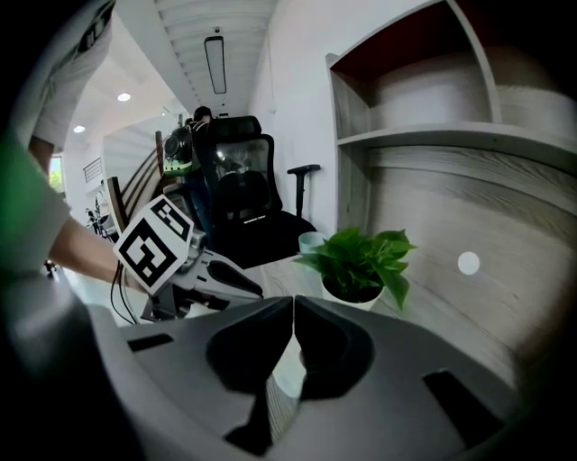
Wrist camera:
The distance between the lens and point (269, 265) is 0.429 meters.
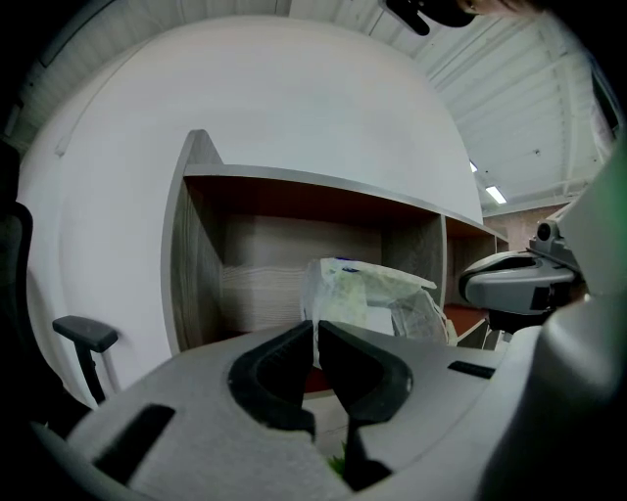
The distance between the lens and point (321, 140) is 0.268 meters.
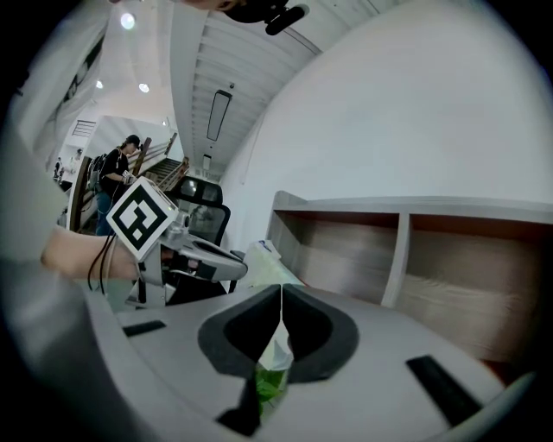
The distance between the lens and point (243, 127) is 2.031 meters.
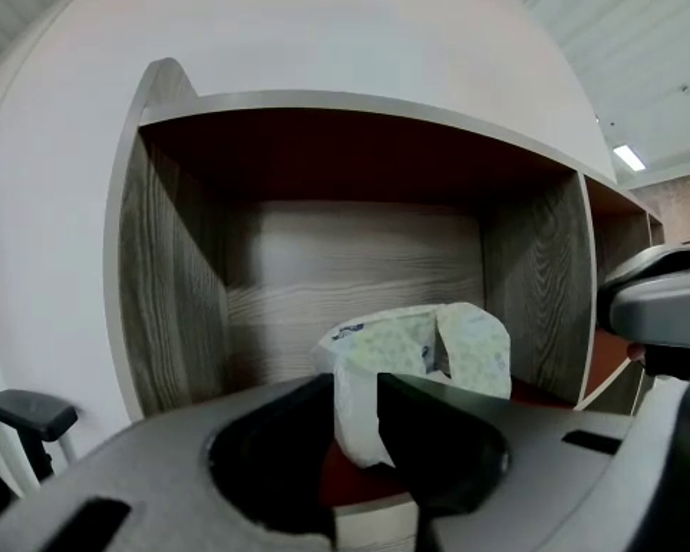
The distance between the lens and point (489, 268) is 0.234 meters.
